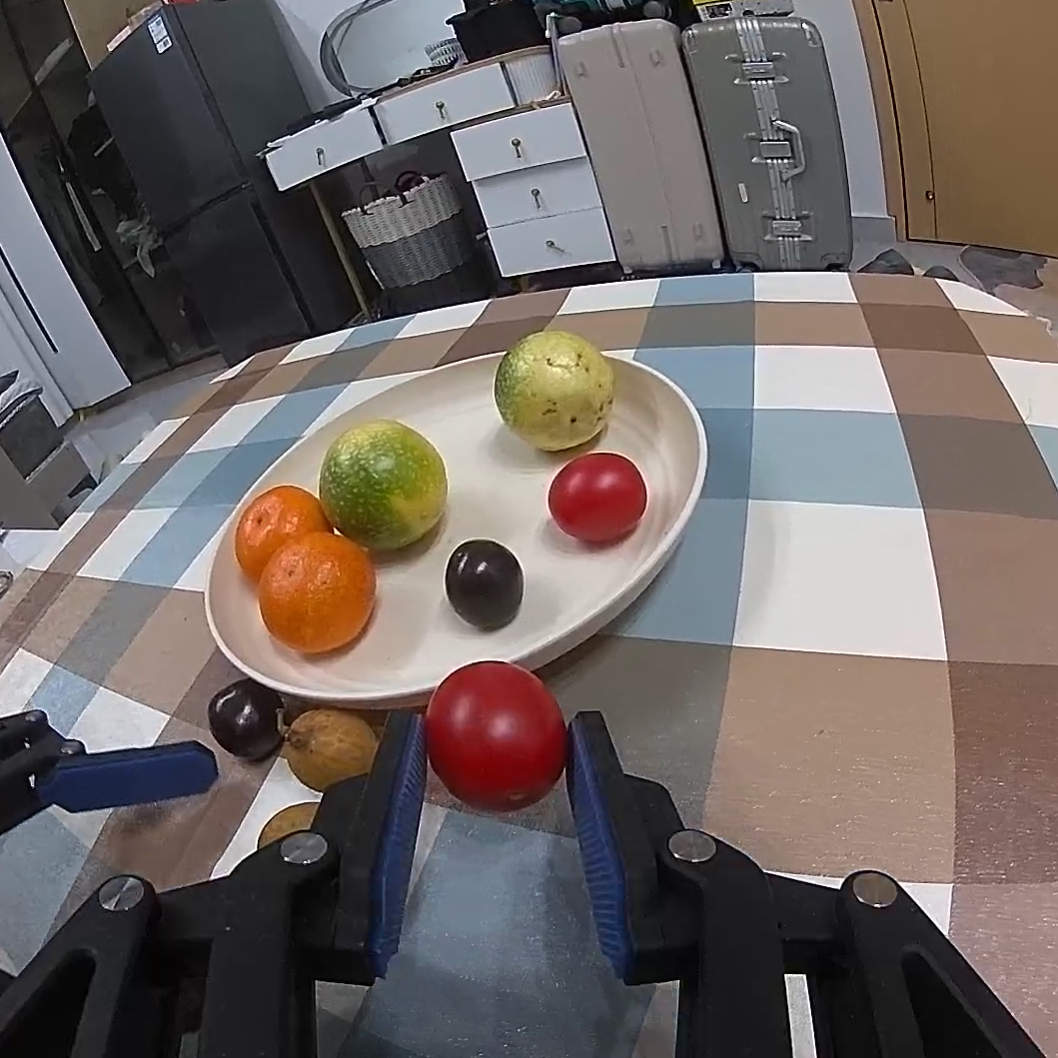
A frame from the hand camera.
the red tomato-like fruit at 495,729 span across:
27mm
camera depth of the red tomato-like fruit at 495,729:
112mm
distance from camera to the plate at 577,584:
198mm
